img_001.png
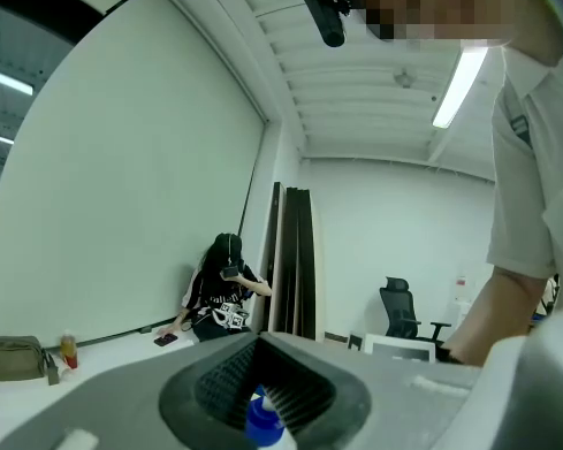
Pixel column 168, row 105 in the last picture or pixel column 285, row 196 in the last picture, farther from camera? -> pixel column 285, row 196 in the last picture
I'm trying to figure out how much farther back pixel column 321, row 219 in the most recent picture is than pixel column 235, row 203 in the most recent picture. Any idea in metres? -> 0.99
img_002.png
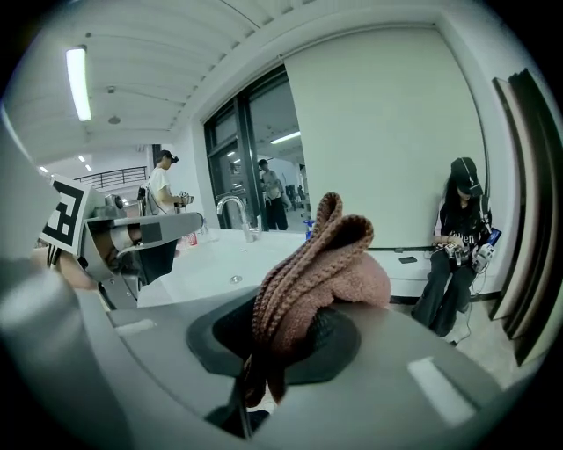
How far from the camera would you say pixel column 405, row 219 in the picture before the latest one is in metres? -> 2.25
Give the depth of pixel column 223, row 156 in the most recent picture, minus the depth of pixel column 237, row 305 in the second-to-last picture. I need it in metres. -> 0.82
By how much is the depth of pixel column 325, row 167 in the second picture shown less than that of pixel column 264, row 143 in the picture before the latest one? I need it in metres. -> 0.80
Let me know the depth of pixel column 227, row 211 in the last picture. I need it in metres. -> 2.35
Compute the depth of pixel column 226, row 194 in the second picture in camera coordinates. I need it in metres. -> 2.00
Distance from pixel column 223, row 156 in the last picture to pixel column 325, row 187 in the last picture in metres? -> 1.67
